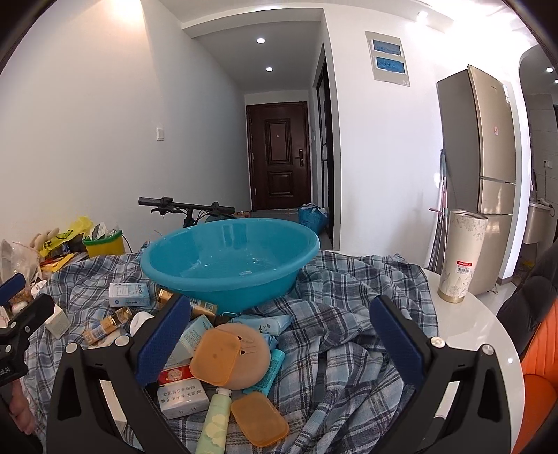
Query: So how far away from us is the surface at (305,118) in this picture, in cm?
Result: It's 372.5 cm away.
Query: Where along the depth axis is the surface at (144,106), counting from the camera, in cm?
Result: I'd say 99.8 cm.
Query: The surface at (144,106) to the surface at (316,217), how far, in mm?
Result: That's roughly 2280 mm.
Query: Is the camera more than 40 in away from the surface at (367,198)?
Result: Yes.
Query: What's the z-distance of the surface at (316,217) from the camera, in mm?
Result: Maybe 2728 mm.
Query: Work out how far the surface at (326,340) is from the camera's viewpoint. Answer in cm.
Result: About 23.3 cm.
